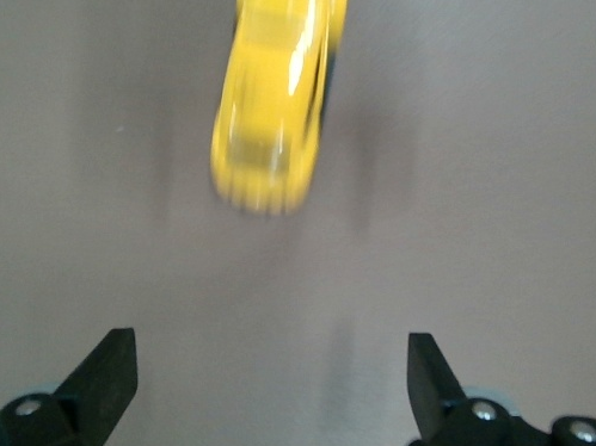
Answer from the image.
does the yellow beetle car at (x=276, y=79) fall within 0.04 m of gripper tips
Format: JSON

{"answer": false}

